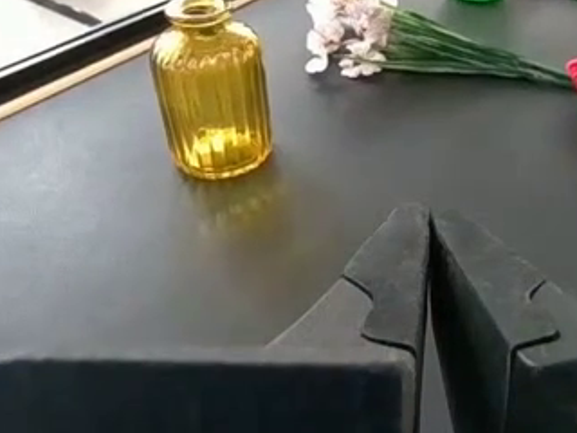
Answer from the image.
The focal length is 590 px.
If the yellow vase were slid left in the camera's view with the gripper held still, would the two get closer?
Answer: No
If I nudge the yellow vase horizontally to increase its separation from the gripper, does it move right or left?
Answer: Left
